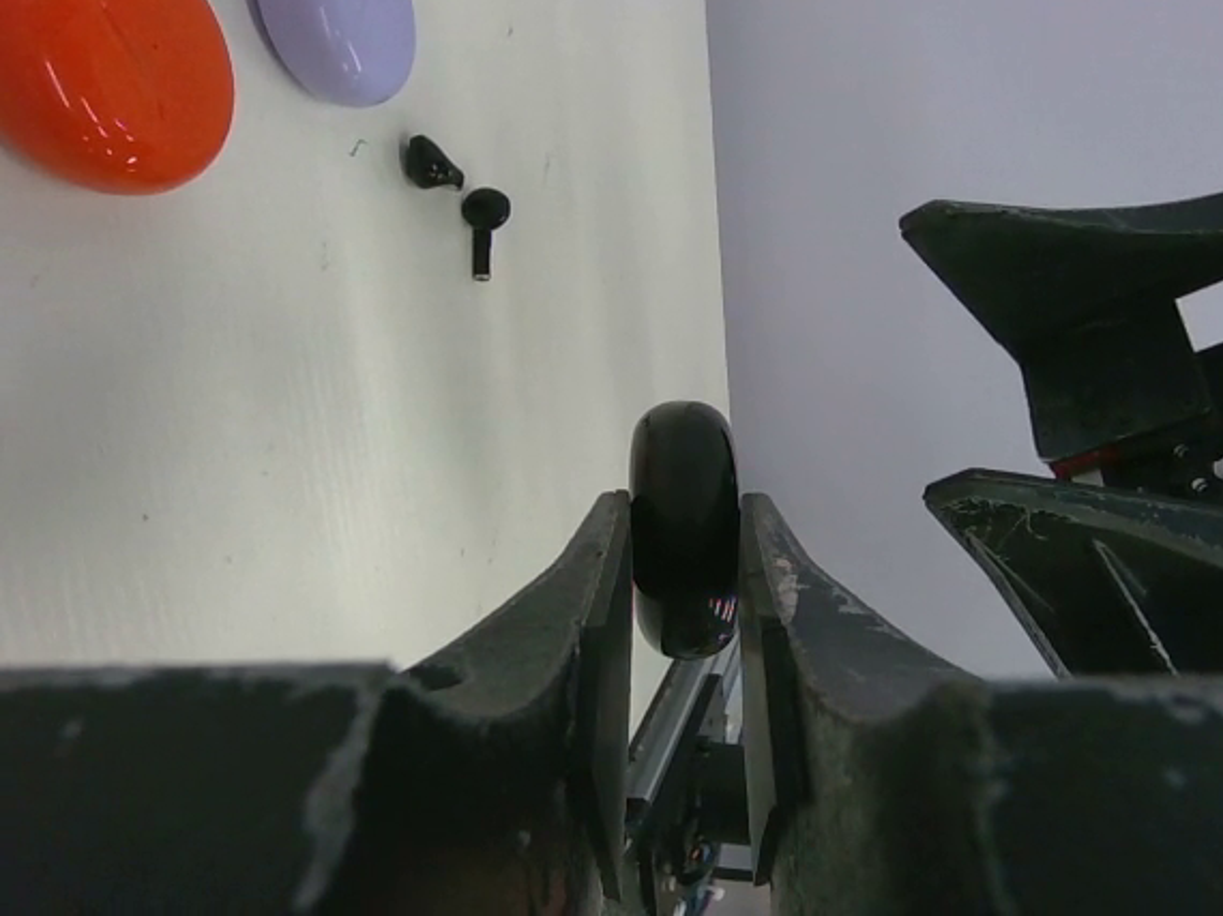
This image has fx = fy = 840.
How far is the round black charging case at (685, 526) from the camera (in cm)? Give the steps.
Real size ≈ 4.6 cm
Edge pixels: (685, 402), (685, 657)
Apparent size = 657 − 402 = 255 px
Depth = focal length × real size / apparent size = 840 × 4.6 / 255 = 15.2 cm
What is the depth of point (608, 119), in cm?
44.8
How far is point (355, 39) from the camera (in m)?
0.206
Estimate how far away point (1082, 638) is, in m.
0.204
